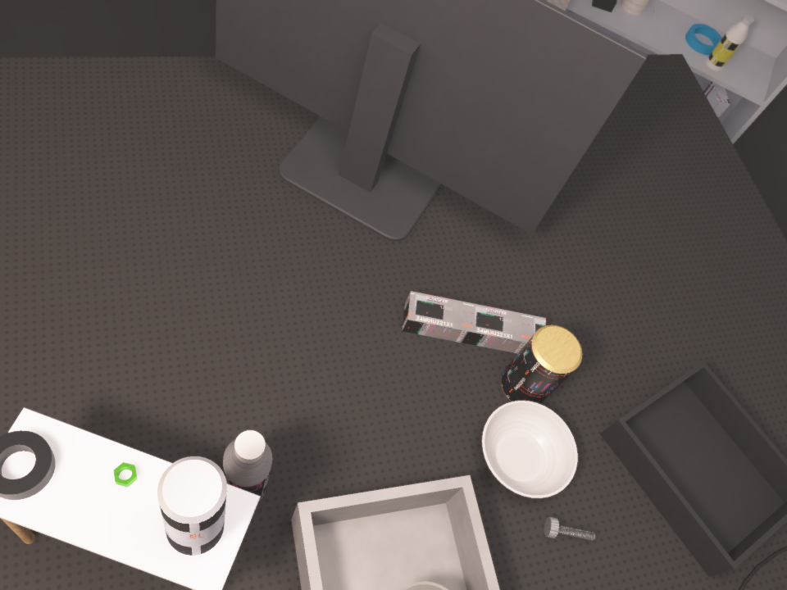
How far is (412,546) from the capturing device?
2.870 ft

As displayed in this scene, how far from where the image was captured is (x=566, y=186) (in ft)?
4.00

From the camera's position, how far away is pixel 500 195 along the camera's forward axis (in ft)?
3.37

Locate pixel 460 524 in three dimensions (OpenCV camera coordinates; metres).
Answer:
(0.078, 0.267, 0.866)

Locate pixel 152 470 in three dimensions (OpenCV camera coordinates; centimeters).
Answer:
(-23.0, 16.8, 71.1)

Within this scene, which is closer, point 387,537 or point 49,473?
point 49,473

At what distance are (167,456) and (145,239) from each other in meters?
0.31

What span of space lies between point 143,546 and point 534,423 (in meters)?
0.51

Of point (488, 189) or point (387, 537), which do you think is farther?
point (488, 189)

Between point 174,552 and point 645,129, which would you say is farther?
point 645,129

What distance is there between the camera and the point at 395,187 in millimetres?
1130

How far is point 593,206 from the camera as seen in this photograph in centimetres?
121.1

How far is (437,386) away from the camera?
989mm

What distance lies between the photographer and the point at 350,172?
1102mm

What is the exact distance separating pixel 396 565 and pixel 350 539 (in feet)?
0.20

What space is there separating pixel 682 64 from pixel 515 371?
837 millimetres

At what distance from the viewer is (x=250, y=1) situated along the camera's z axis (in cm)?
98.1
